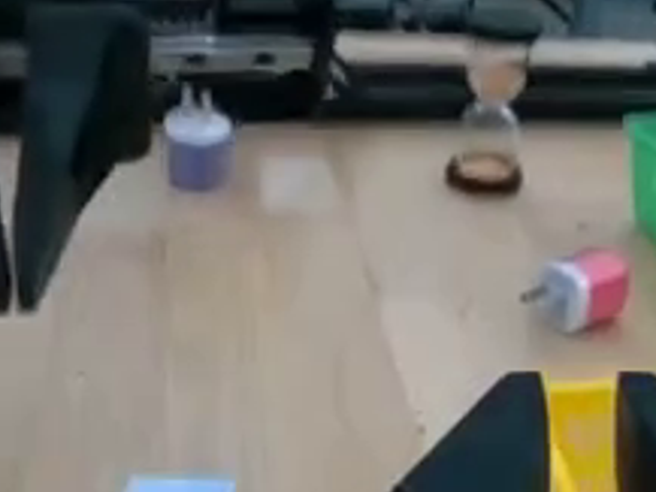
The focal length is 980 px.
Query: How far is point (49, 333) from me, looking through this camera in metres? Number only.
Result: 0.429
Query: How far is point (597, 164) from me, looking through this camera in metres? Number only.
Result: 0.608
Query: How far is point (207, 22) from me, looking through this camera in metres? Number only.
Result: 0.286
